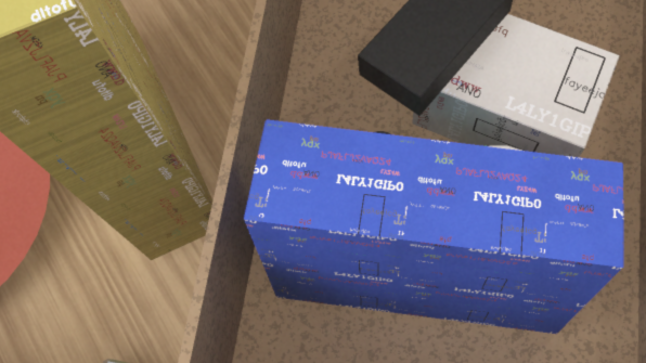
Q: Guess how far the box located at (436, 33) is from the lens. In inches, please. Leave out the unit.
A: 20.0
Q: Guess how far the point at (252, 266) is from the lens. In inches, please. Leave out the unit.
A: 22.3
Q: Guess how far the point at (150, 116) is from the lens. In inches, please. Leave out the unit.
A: 15.5
